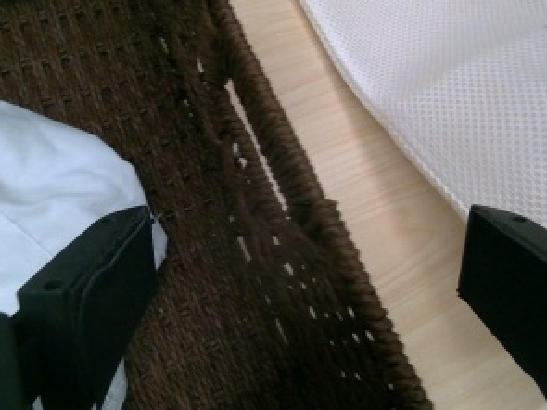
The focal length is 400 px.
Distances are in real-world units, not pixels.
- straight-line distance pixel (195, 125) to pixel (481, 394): 250 mm.
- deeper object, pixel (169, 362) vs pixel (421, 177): Pixel (421, 177).
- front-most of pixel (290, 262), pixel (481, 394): Pixel (290, 262).
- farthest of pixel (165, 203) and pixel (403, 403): Pixel (165, 203).
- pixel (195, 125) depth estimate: 255 mm.
